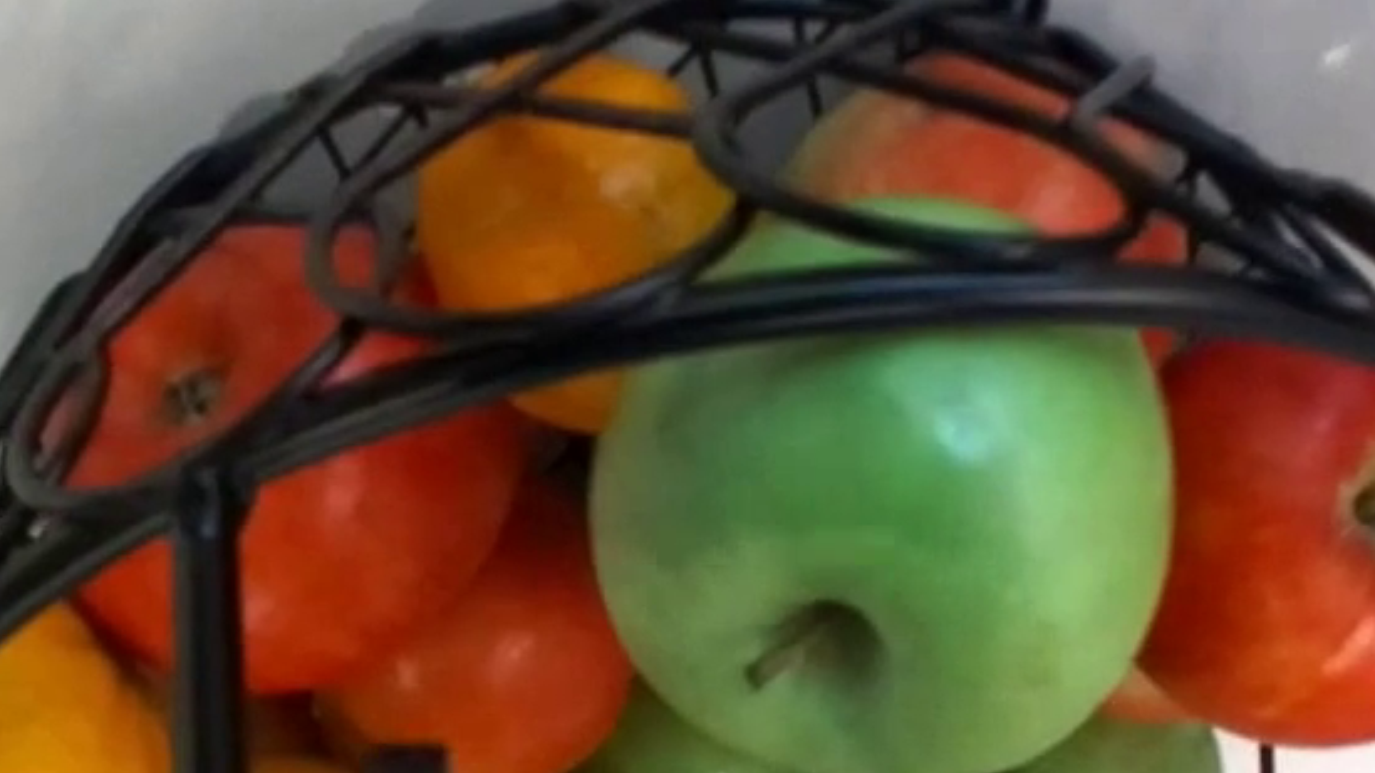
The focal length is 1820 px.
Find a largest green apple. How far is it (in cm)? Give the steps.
Pixel: (885, 524)
Edges: (600, 581), (1168, 541)
Size in the image = sqrt((1168 - 600)**2 + (581 - 541)**2) = 569 px
Real size ~ 6.6 cm
Depth = focal length * real size / size in the image = 1820 * 6.6 / 569 = 21.1 cm
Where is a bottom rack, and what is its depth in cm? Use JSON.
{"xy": [580, 335], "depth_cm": 18.8}
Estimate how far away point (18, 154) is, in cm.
28.3
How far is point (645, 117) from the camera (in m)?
0.219
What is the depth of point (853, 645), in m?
0.213
